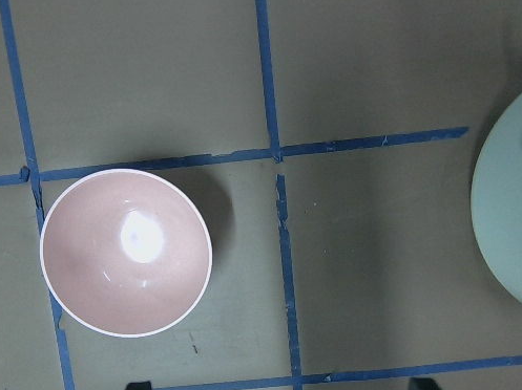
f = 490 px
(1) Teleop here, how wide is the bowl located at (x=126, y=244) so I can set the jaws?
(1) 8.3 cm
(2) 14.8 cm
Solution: 2
